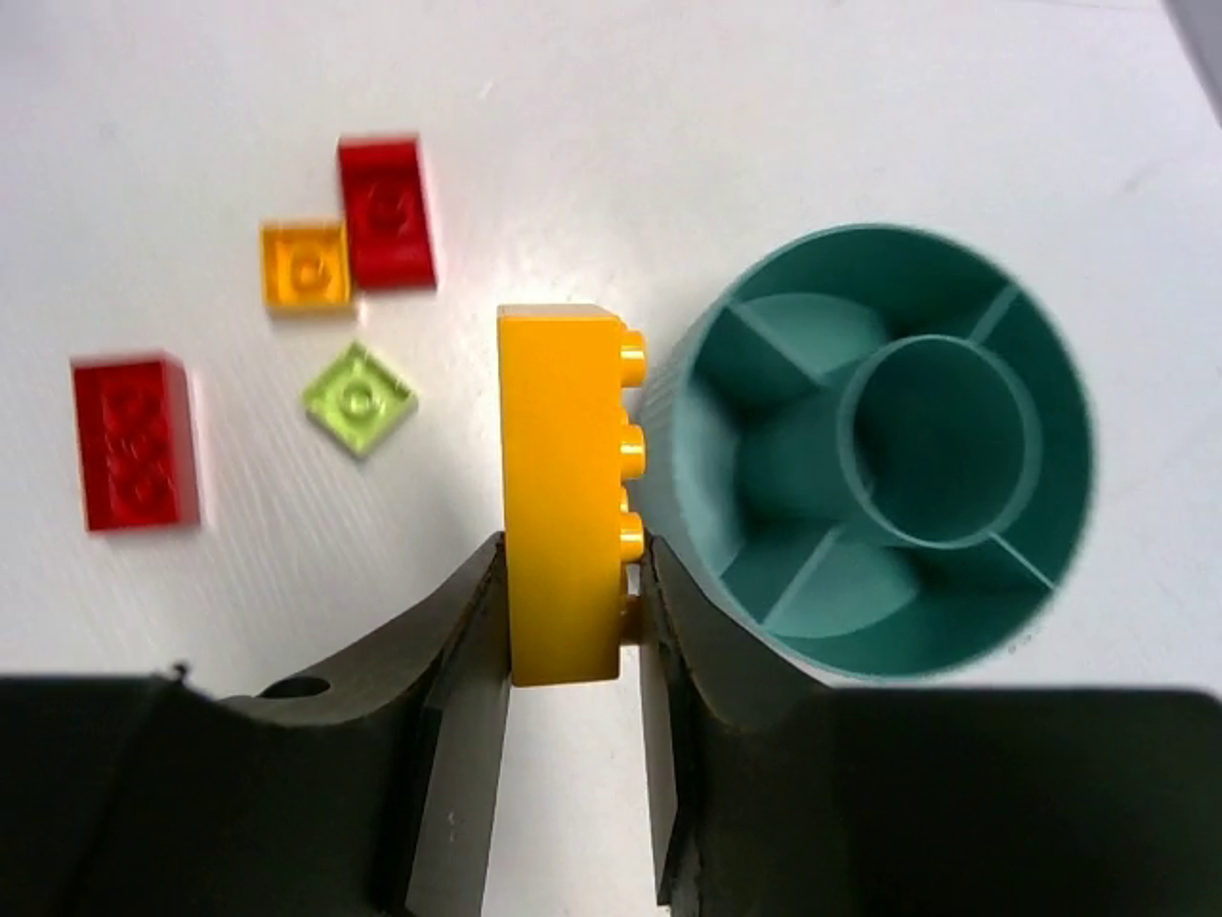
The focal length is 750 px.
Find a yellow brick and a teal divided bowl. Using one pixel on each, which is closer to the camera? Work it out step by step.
Yellow brick: pixel (564, 493), depth ≈ 12.4 cm
Teal divided bowl: pixel (1062, 383), depth ≈ 25.0 cm
Depths: 12.4 < 25.0
Answer: yellow brick
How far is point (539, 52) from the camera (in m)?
0.327
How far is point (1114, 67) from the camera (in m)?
0.374
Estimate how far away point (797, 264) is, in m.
0.259
